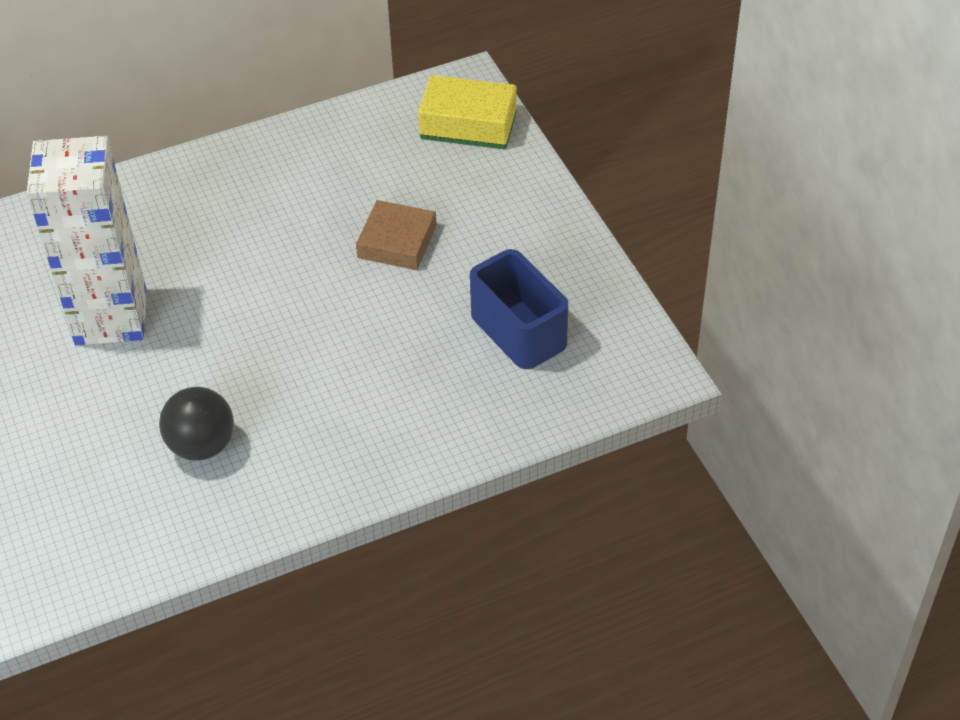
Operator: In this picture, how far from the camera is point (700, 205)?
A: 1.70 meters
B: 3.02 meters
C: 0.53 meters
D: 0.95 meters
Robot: B
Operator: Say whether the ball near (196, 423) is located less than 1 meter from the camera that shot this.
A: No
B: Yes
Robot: A
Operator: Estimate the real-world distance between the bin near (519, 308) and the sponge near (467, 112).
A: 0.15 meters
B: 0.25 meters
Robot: B
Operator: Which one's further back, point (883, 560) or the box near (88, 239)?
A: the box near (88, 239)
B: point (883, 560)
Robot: B
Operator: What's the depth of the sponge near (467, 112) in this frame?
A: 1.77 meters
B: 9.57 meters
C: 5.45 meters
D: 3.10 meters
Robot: A
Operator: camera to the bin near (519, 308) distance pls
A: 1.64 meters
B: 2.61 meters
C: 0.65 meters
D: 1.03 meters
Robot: A
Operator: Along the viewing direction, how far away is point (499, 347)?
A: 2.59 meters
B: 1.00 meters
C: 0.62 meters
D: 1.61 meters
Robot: D
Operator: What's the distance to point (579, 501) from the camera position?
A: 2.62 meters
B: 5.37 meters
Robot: A
